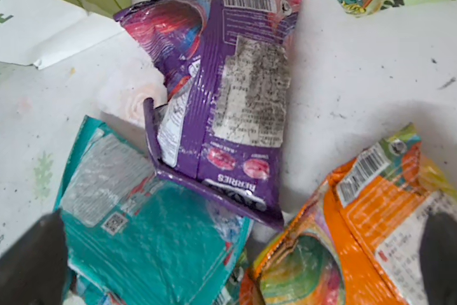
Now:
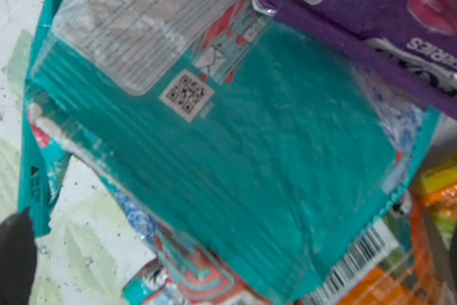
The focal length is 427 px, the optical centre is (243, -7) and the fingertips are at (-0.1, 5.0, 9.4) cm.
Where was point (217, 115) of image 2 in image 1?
[127, 230]
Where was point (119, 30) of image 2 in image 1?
[87, 197]
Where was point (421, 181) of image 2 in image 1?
[253, 262]
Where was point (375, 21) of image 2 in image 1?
[201, 169]
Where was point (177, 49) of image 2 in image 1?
[113, 202]
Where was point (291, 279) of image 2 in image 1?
out of view
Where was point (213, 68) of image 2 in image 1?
[130, 209]
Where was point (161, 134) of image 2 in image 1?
[99, 242]
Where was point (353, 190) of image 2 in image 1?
[197, 264]
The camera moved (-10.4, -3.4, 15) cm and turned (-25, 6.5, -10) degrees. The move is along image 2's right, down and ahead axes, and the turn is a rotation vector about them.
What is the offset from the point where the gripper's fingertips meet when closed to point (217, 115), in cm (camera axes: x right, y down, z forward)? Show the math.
Match in image 1: (127, 230)
Lens distortion: small
Without the rotation = (127, 230) rotated by (25, -6.5, 10) degrees = (69, 3)
Parallax in x = 69 - 217 = -148 px
Pixels from centre = 69 - 243 = -174 px
Depth = (focal length * move right - pixels from centre * move ahead) / parallax = (427 * (-10.4) - (-174) * 15) / (-148) = (-4440.8 - (-2610)) / (-148) = -1830.8 / (-148) = 12.4 cm
Right of the camera: about -0.7 cm
Down from the camera: about 3.3 cm
Offset = (right, down, depth) - fingertips = (-0.7, 3.3, 12.4) - (-0.1, 5.0, 9.4) = (-0.6, -1.7, 3.0) cm
Between the fingers? no
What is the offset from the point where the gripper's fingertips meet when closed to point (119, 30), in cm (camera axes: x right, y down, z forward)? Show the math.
Match in image 1: (87, 197)
Lens distortion: small
Without the rotation = (87, 197) rotated by (25, -6.5, 10) degrees = (30, -30)
Parallax in x = 30 - 119 = -89 px
Pixels from centre = 30 - 243 = -213 px
Depth = (focal length * move right - pixels from centre * move ahead) / parallax = (427 * (-10.4) - (-213) * 15) / (-89) = (-4440.8 - (-3195)) / (-89) = -1245.8 / (-89) = 14.0 cm
Right of the camera = (x - centre x) * depth / focal length = (119 - 243) * 14.0 / 427 = -4.1 cm
Down from the camera = (y - centre y) * depth / focal length = (30 - (-7)) * 14.0 / 427 = 1.2 cm
Offset = (right, down, depth) - fingertips = (-4.1, 1.2, 14.0) - (-0.1, 5.0, 9.4) = (-4.0, -3.8, 4.6) cm
Between the fingers? no
